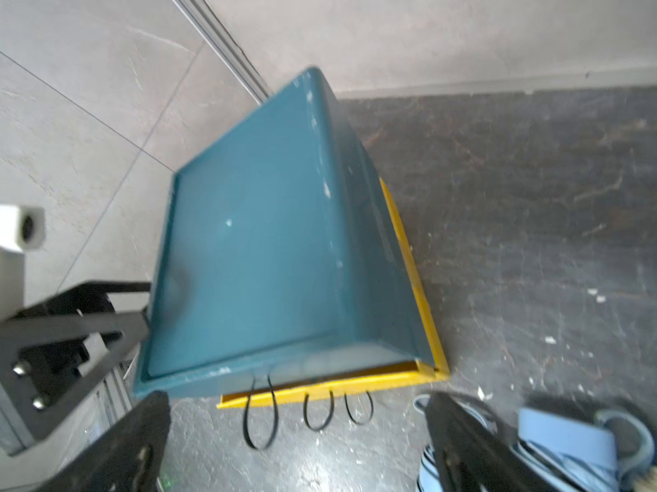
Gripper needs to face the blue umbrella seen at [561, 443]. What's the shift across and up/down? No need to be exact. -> That's 19 cm right and 13 cm down.
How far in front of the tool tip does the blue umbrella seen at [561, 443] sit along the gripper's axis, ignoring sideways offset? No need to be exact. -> I'd say 6 cm.
